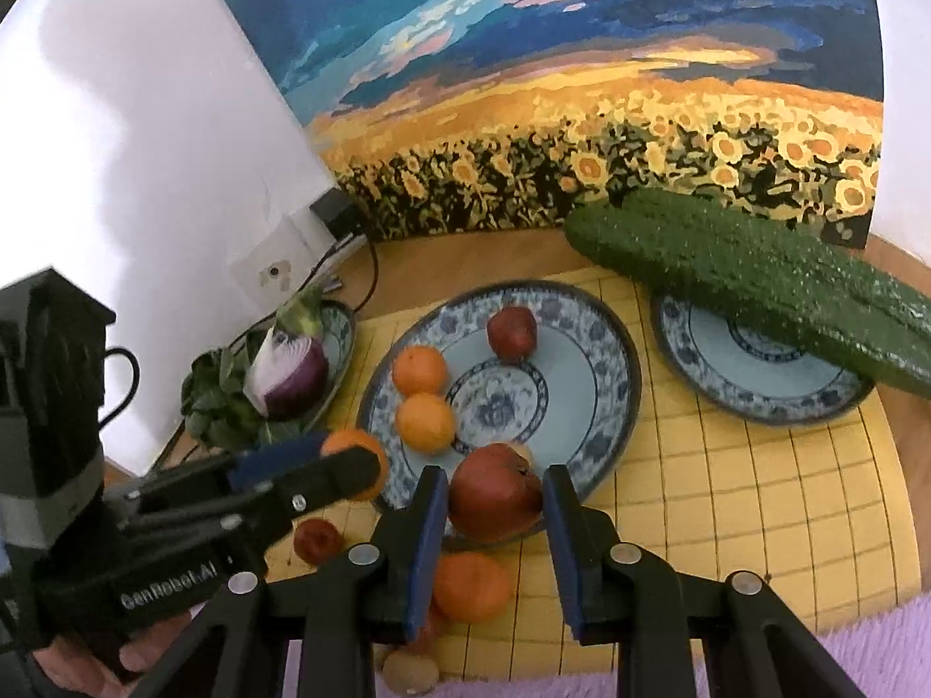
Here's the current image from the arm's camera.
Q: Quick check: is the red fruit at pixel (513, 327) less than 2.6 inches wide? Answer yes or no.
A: yes
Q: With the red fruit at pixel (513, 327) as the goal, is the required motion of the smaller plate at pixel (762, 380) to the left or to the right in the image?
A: left
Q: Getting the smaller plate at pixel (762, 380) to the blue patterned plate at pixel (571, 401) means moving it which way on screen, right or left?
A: left
